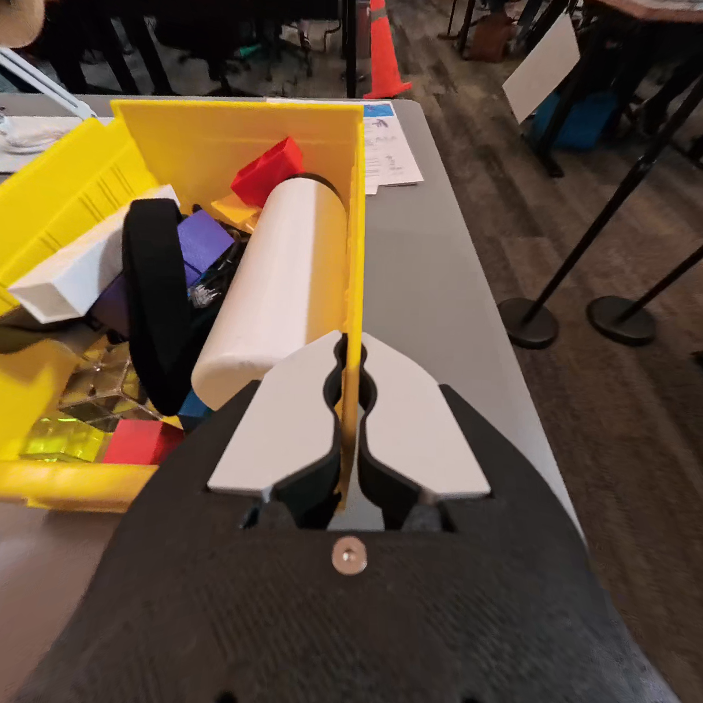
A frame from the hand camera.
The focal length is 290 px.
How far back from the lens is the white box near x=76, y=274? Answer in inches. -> Maybe 6 in.
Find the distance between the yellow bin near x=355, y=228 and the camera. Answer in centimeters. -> Its depth is about 17 cm.
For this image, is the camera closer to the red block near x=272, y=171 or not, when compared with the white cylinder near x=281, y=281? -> No
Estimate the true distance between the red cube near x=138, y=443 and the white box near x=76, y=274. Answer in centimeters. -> I get 9 cm.
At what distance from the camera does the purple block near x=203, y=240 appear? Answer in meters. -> It's 0.18 m away.
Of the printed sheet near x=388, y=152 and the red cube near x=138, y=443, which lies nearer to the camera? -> That's the red cube.
